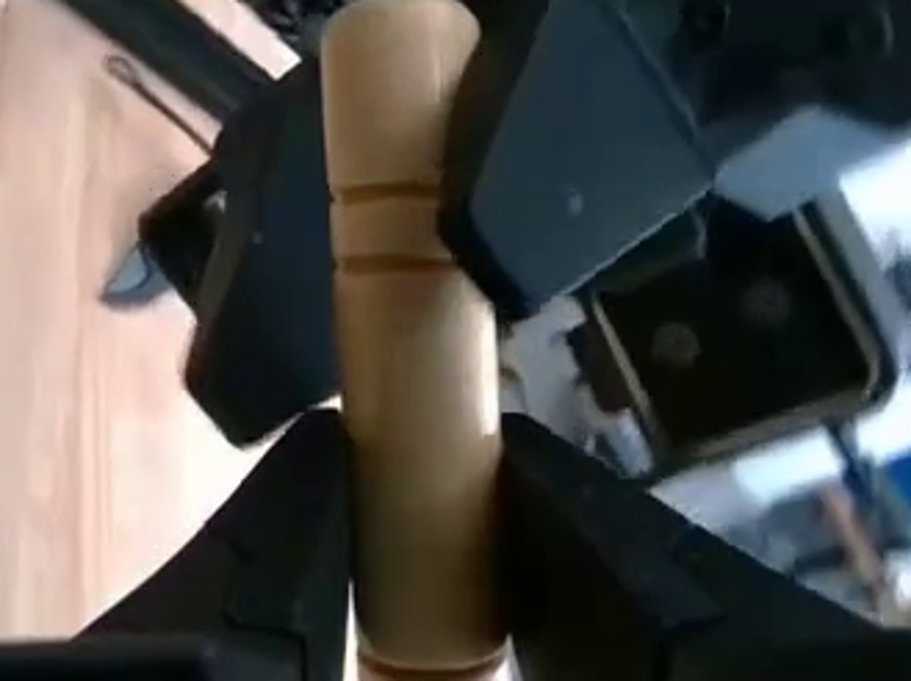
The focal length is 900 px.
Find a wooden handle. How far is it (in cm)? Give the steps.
Location: (419, 582)
Endpoints: (342, 397), (497, 388)
Span in the image = √((497 - 342)² + (397 - 388)²) = 155 px
Real span ≈ 1.6 cm
Distance = focal length · real span / span in the image = 900 · 1.6 / 155 = 9.3 cm
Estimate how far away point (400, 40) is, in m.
0.090
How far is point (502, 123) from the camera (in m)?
0.085
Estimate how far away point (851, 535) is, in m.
2.792
